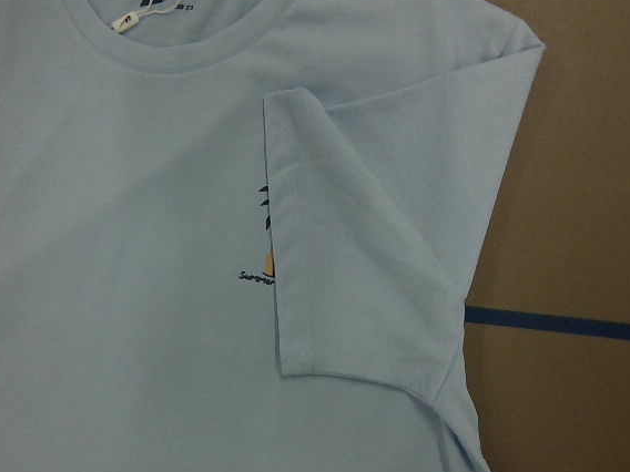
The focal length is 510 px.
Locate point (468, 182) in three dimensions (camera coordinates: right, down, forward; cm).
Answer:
(9.6, -3.4, 32.3)

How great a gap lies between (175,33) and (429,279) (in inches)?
9.33

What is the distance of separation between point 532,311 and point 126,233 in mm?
264

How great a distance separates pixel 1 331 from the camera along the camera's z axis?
0.343 m

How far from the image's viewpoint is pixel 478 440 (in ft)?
1.010

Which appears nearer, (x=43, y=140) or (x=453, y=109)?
(x=453, y=109)

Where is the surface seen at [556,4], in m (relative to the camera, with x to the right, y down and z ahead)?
(0.154, -0.148, 0.327)

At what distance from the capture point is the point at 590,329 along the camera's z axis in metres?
0.311

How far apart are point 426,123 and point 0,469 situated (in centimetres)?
36.0

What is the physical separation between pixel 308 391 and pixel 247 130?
17.4 cm

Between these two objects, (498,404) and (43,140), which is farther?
(43,140)

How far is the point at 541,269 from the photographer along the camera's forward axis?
317 mm

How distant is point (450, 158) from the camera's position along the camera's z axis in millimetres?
325

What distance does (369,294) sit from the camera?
321 millimetres

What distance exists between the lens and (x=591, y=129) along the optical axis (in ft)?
1.049

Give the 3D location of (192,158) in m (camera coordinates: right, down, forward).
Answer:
(-0.082, -0.051, 0.340)

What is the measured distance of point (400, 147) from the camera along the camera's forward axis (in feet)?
1.081

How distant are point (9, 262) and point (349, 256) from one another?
0.231m

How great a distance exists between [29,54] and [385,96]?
0.251 meters

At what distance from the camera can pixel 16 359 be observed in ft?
1.118

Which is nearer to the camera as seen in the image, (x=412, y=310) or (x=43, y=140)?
(x=412, y=310)
